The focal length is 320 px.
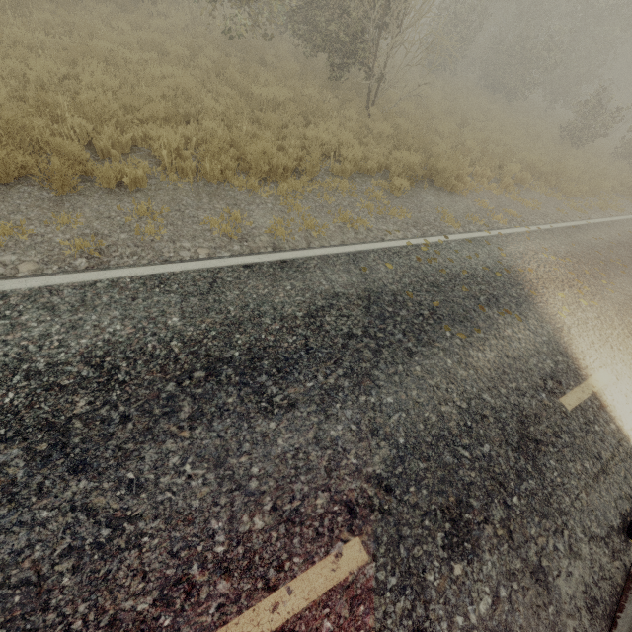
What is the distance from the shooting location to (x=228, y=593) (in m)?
2.15

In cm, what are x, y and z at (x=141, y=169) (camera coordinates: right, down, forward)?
(-277, -233, 502)

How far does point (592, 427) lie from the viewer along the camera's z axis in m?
4.14

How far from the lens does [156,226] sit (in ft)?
15.6

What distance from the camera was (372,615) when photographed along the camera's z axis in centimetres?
229

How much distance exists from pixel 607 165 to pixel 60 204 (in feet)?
81.3

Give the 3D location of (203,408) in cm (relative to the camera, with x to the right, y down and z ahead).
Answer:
(-104, 86, 294)

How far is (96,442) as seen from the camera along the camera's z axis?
99.5 inches

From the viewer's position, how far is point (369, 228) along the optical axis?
6441mm

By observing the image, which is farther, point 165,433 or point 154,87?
point 154,87

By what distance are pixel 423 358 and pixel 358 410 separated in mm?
1283

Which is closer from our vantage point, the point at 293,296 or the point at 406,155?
the point at 293,296

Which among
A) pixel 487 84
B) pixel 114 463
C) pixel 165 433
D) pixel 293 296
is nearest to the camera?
pixel 114 463

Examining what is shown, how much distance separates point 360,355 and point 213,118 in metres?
6.85

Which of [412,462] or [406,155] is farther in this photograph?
[406,155]

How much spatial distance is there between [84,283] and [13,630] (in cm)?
292

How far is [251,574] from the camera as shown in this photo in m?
2.25

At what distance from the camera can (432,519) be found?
2.83 meters

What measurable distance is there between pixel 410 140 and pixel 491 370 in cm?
819

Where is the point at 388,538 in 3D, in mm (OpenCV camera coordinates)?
(606, 1859, 2639)

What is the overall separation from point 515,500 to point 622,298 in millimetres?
6470

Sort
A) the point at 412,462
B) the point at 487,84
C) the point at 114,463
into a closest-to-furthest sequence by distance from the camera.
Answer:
the point at 114,463, the point at 412,462, the point at 487,84

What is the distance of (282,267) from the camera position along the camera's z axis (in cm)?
467
